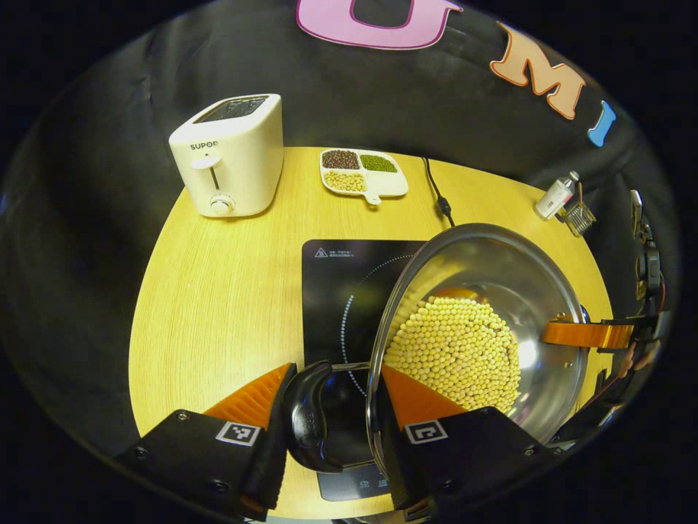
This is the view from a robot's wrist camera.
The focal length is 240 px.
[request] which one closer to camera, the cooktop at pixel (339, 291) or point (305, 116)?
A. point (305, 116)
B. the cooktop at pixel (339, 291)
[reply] B
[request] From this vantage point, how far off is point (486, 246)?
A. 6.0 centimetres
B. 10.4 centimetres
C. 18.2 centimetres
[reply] C
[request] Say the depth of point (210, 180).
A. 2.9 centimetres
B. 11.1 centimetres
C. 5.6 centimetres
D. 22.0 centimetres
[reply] D
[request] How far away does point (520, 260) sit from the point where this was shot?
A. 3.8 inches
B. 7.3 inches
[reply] B
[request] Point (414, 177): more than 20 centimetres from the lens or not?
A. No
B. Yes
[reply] B
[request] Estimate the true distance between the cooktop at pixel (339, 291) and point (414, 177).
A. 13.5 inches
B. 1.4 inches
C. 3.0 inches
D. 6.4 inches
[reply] A
